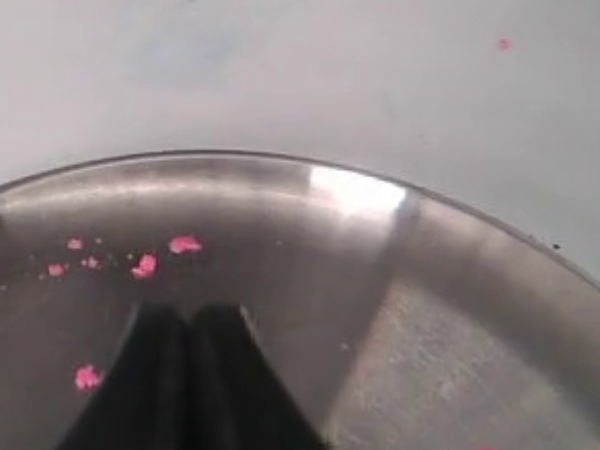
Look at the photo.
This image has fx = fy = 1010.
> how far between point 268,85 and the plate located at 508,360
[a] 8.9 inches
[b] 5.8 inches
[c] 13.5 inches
b
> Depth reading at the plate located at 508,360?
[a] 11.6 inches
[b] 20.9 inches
a
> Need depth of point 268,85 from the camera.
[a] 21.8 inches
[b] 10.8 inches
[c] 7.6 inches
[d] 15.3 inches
d
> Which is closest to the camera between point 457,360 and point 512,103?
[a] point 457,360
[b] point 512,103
a
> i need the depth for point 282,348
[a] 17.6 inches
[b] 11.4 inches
b
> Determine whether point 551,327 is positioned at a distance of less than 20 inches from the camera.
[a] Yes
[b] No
a
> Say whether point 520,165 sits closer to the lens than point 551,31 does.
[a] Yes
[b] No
a
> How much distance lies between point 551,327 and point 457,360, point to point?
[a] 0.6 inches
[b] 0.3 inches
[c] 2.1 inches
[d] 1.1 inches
d
